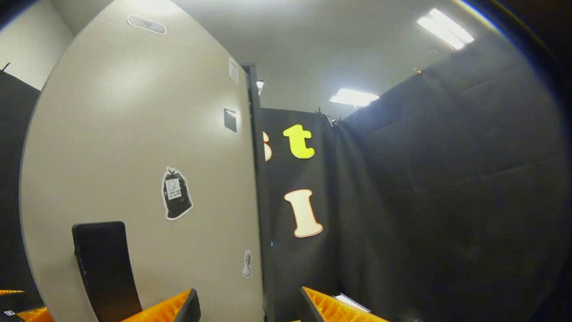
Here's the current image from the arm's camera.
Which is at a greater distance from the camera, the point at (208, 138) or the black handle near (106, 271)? The point at (208, 138).
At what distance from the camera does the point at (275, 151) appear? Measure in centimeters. Around 130.4cm.
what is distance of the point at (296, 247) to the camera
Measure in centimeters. Around 97.7cm.
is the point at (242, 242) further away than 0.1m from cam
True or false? True.
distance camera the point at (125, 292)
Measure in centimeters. Around 7.5cm.
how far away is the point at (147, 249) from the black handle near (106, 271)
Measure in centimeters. Around 3.9cm.
